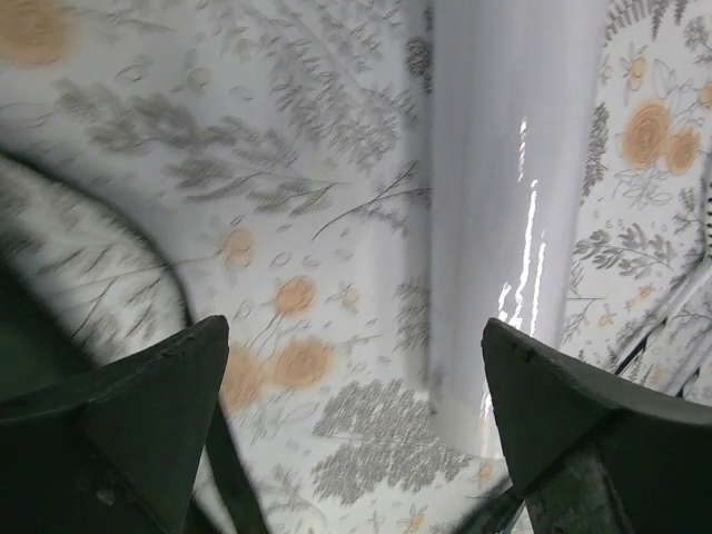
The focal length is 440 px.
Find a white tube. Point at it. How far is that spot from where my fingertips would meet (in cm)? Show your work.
Where the fingertips would meet: pixel (352, 327), depth ≈ 14.9 cm
White tube: pixel (515, 60), depth ≈ 16.2 cm
Forward = object depth − fingertip depth = 16.2 − 14.9 = 1.3 cm
Right of the fingertips ≈ 6.1 cm
Down from the fingertips ≈ -9.9 cm
Total distance = √(forward² + right² + down²) = √(1.3² + 6.1² + (-9.9)²) = 11.7 cm
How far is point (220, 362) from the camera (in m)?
0.145
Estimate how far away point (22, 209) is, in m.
0.158
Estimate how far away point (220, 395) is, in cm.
21.4
